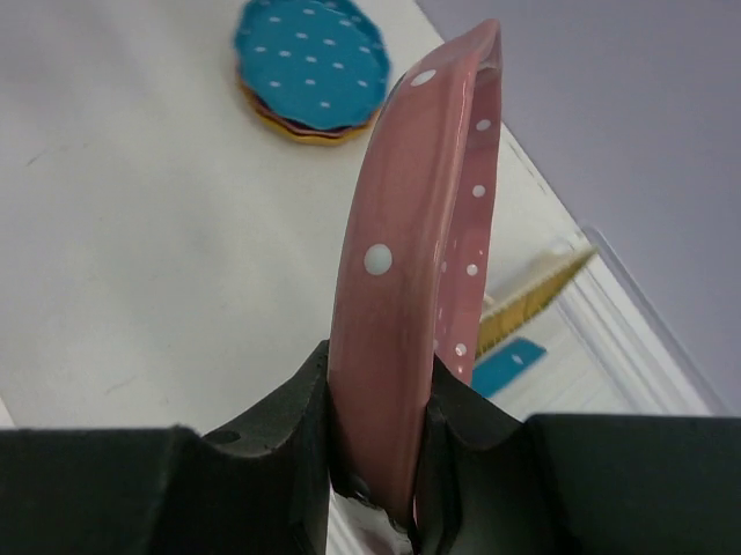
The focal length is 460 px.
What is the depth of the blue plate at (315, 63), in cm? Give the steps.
Actual span ≈ 19.0 cm
Edges: (239, 65), (389, 65)
Span in pixels = 389 - 239 = 150 px
Depth = focal length * actual span / span in pixels = 460 * 19.0 / 150 = 58.3 cm
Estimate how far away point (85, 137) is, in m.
0.51
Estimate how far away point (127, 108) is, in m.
0.54
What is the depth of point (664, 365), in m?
0.62
